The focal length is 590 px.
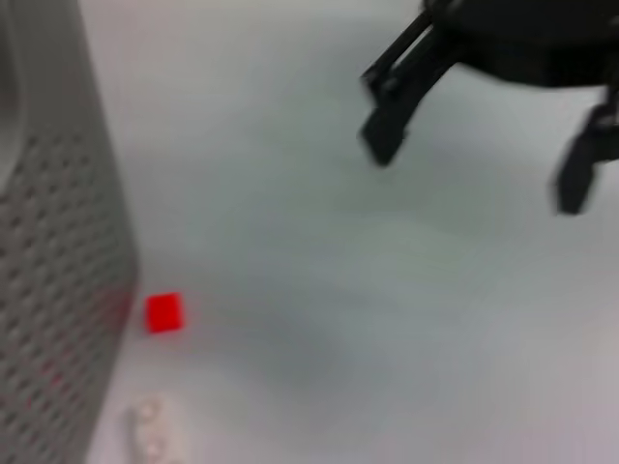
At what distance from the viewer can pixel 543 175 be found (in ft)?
1.186

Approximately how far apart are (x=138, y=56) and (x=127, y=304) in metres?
0.200

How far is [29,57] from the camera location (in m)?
0.146

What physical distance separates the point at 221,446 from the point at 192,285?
0.083 meters

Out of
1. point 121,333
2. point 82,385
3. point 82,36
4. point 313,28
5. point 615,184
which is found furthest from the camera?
point 313,28

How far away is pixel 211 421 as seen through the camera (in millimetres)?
264

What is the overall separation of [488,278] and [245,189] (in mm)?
144

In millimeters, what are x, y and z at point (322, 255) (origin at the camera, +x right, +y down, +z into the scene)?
(11, 11, 319)

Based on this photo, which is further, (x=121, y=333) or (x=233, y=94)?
(x=233, y=94)

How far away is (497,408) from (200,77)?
269 millimetres

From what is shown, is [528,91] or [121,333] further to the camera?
[528,91]

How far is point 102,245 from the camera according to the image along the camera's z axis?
0.227 m

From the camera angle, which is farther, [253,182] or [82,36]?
[253,182]

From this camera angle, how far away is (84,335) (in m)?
0.220

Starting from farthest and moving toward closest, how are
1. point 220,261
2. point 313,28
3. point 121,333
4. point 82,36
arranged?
point 313,28 > point 220,261 > point 121,333 > point 82,36

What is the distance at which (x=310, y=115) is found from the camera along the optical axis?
37.9cm

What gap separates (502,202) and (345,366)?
5.61 inches

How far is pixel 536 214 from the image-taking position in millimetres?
344

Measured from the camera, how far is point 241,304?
0.299 meters

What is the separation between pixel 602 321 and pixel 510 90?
0.172m

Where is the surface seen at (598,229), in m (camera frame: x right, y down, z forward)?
(0.169, -0.004, 0.341)

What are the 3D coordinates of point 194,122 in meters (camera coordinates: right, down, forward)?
(-0.067, -0.071, 0.368)

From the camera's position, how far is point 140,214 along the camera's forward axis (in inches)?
12.84
